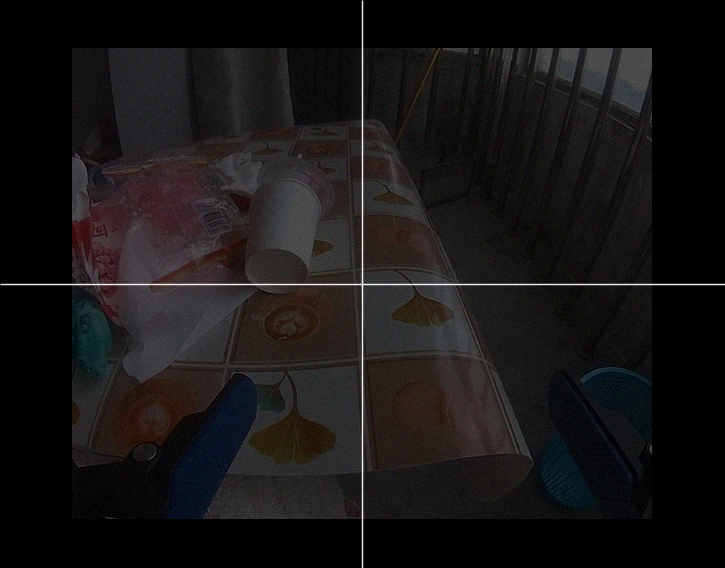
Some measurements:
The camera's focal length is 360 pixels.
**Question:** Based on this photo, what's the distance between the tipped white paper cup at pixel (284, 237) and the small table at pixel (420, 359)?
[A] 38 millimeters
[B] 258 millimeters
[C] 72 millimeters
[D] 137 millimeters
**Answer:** D

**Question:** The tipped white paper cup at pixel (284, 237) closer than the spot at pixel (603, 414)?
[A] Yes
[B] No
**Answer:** B

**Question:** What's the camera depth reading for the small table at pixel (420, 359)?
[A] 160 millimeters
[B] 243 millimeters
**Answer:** B

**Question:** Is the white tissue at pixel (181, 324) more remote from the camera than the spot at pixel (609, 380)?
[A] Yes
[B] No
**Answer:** B

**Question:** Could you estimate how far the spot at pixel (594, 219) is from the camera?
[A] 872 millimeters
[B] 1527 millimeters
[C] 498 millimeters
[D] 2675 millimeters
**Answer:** A

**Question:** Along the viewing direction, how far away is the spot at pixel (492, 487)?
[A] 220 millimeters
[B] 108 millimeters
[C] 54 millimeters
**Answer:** A

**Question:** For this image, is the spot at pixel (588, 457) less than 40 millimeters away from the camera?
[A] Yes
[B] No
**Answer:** B

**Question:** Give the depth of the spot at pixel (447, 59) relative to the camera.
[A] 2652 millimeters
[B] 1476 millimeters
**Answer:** B

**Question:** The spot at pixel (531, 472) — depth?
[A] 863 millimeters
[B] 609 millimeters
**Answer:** B

